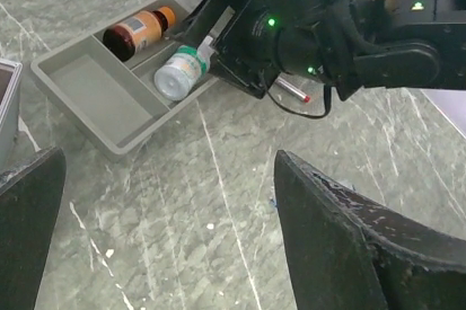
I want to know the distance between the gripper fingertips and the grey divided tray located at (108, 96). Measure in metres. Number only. 0.385
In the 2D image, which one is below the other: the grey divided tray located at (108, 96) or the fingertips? the fingertips
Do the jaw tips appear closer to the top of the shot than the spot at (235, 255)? yes
